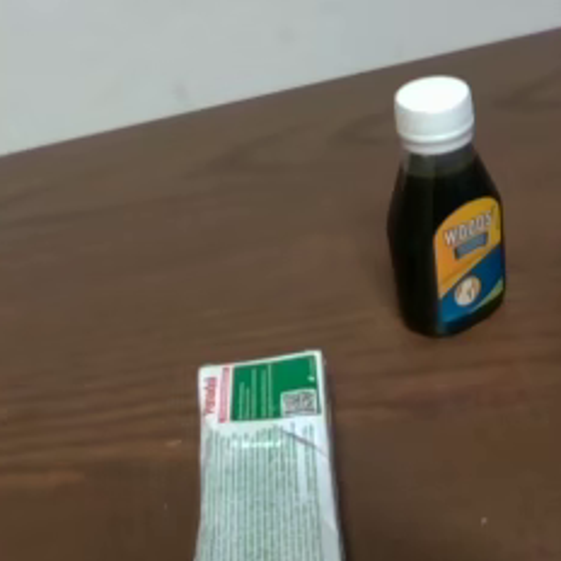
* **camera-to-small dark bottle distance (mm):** 315
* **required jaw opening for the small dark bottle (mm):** 46
